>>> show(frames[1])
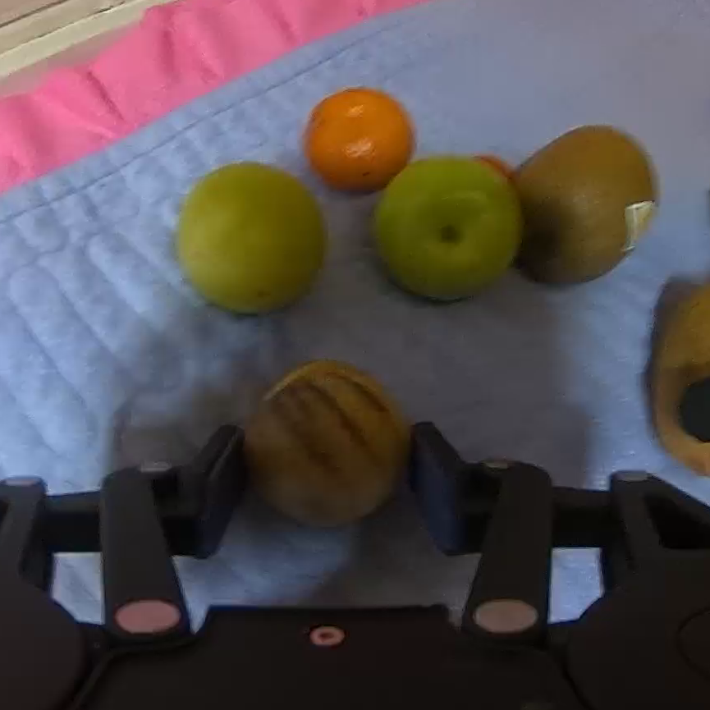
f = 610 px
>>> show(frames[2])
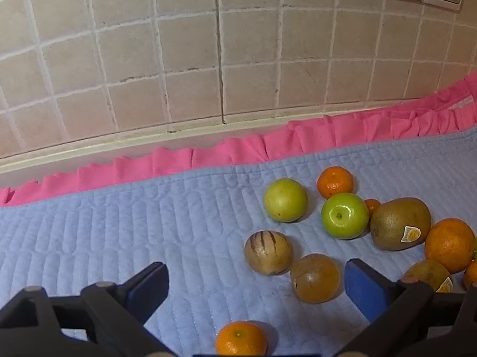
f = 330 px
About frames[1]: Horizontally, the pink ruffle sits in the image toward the left.
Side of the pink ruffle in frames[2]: right.
